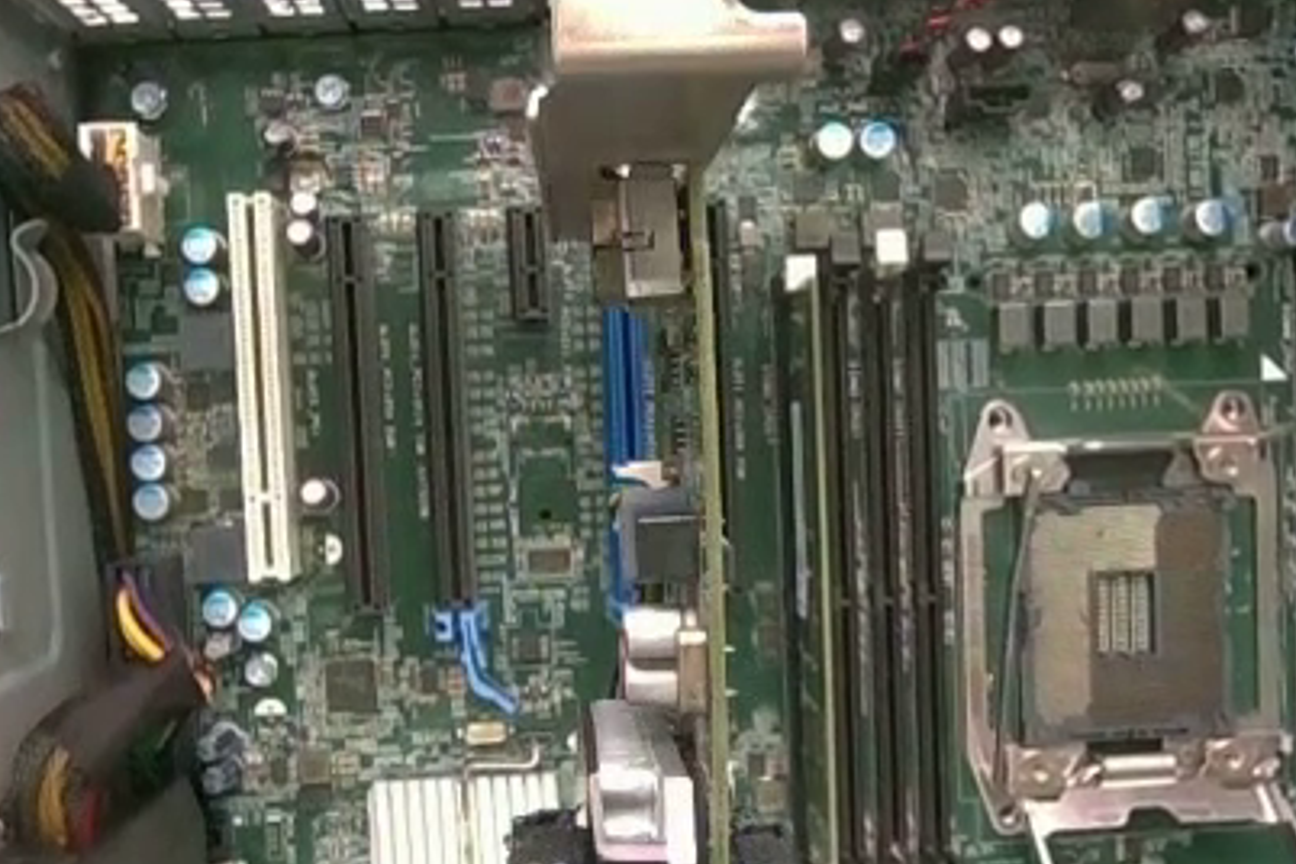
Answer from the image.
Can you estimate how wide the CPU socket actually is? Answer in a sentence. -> The true width of the CPU socket is 7.8 cm.
